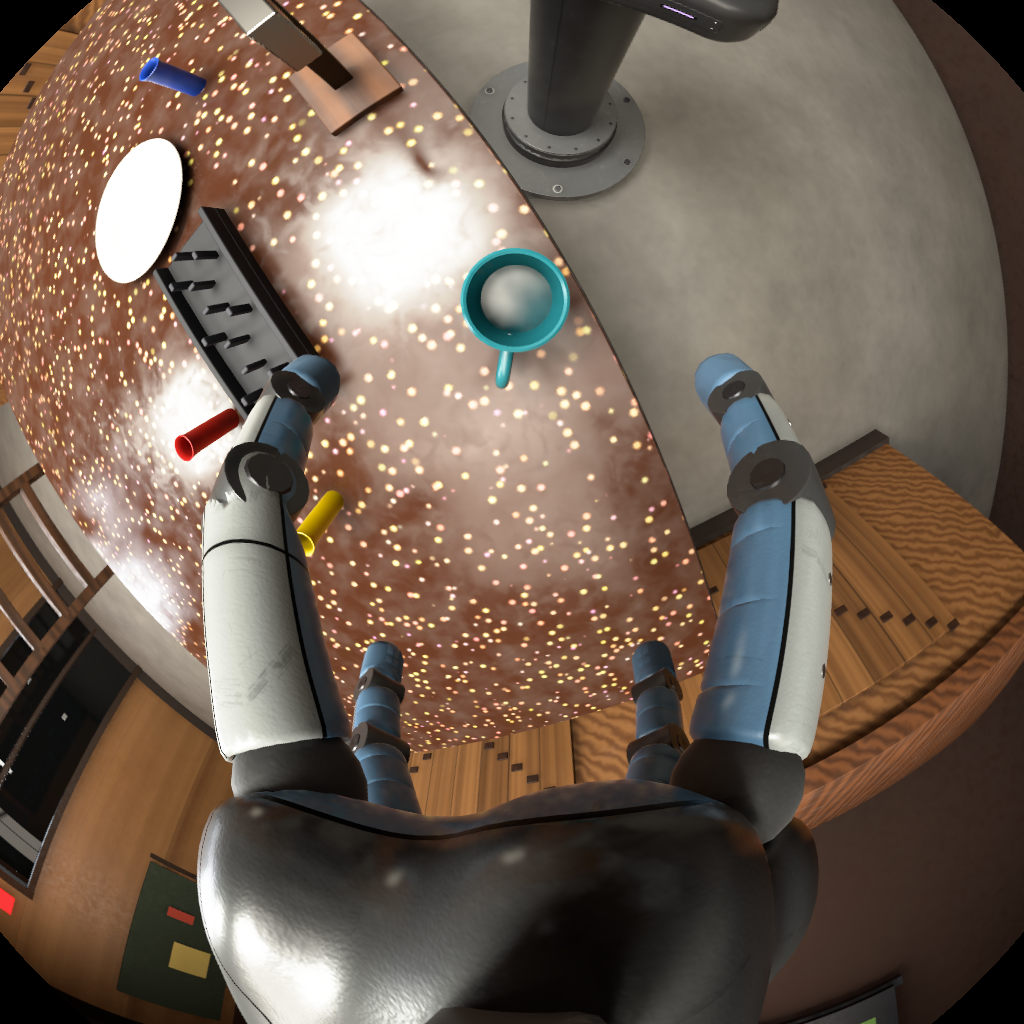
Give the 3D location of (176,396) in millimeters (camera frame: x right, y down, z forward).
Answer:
(-428, -147, 367)

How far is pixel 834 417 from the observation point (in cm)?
113.3

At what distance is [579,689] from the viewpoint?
2.050 ft

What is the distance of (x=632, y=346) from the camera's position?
1.075m

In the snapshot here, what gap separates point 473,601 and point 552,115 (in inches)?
38.91

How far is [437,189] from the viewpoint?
27.2 cm

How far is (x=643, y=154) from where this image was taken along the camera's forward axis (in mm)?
761

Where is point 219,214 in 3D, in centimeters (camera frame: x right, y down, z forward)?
(-30.1, -30.6, 24.9)

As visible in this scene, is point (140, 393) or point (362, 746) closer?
point (362, 746)

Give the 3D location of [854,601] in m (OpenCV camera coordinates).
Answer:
(0.924, 0.241, 0.778)

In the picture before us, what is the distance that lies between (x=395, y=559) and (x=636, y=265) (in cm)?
102.1

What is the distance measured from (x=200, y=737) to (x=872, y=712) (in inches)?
184.31

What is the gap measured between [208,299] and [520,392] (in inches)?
14.12

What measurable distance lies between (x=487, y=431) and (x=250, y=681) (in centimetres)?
37.2

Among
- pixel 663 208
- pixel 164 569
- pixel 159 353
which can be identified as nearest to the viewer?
pixel 159 353

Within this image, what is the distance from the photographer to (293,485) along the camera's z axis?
0.065 metres

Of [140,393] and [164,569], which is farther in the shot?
[164,569]

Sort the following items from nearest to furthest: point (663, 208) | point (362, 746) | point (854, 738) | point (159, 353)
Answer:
point (362, 746)
point (159, 353)
point (854, 738)
point (663, 208)

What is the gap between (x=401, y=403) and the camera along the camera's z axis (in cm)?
38.2

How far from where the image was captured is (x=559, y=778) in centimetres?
89.8

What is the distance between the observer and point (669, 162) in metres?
0.765

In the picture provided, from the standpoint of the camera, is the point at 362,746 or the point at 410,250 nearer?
the point at 362,746

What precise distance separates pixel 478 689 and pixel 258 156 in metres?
0.801
